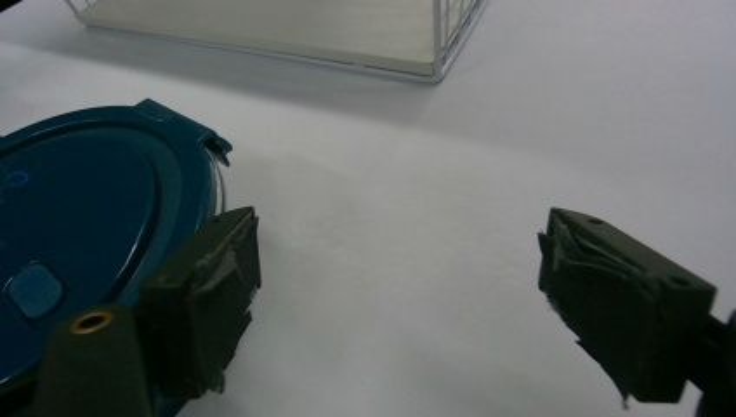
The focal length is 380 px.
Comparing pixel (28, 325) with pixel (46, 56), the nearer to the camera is pixel (28, 325).
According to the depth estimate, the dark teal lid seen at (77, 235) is 12.8 centimetres from the camera.
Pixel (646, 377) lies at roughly 6.5 centimetres from the camera.
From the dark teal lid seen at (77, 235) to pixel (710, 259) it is 24.7 centimetres.
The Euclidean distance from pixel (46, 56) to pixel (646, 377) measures 50.6 centimetres.
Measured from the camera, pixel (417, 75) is 25.4 centimetres away.
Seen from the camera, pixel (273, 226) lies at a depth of 20.5 centimetres.
